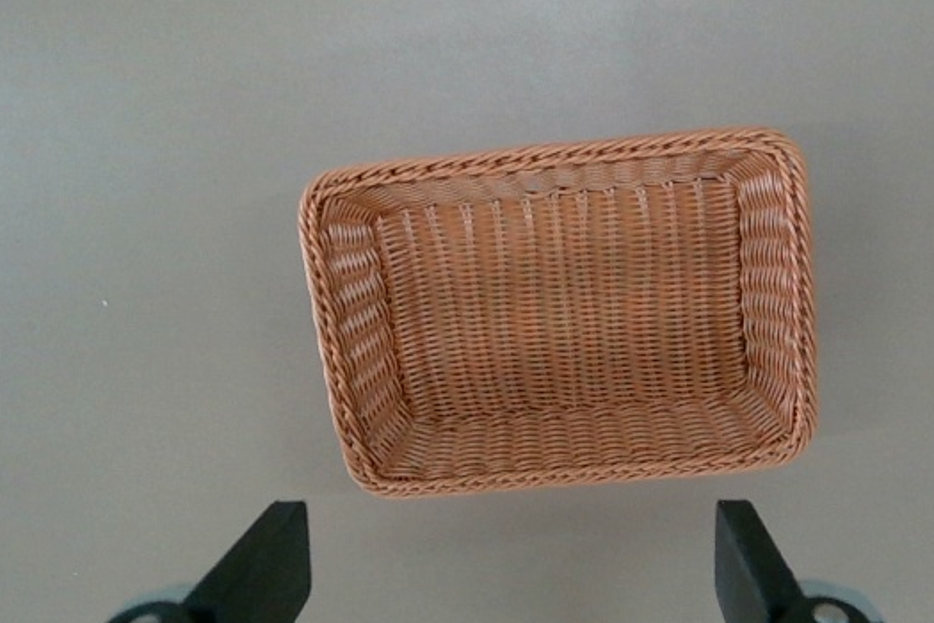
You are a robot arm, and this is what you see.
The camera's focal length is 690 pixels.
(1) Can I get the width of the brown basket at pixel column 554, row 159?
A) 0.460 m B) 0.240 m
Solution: B) 0.240 m
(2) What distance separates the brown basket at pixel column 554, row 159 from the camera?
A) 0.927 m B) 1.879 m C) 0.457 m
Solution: C) 0.457 m
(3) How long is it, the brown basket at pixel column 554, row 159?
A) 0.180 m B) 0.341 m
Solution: B) 0.341 m
